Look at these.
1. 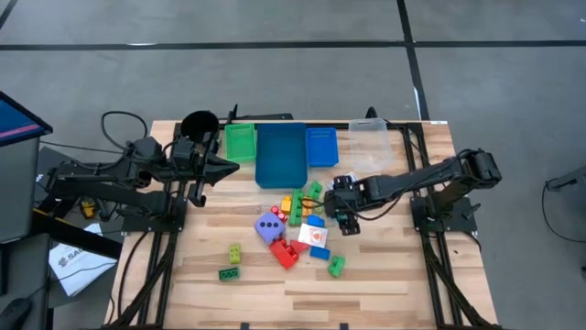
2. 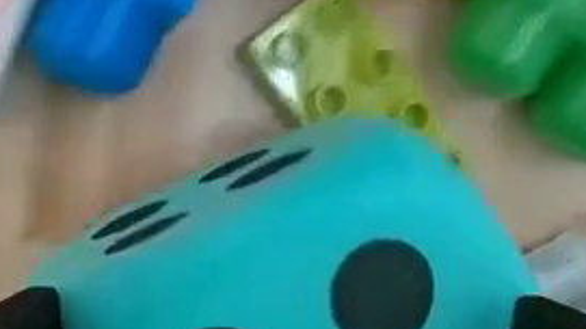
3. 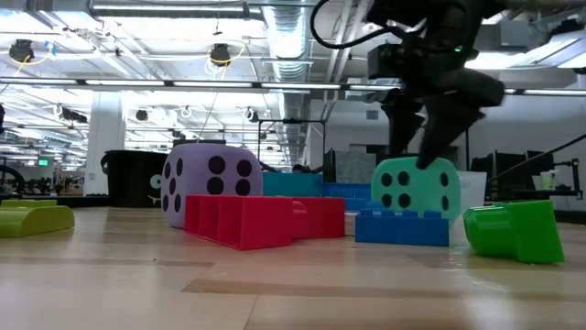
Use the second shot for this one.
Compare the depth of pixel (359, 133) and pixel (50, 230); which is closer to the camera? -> The nearer one is pixel (359, 133).
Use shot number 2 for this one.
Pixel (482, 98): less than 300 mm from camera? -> yes
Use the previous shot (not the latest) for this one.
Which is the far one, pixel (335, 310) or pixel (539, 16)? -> The farther one is pixel (539, 16).
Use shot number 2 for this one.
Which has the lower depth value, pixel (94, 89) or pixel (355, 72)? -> Should be pixel (94, 89).
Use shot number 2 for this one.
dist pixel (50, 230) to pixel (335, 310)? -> ~92 mm
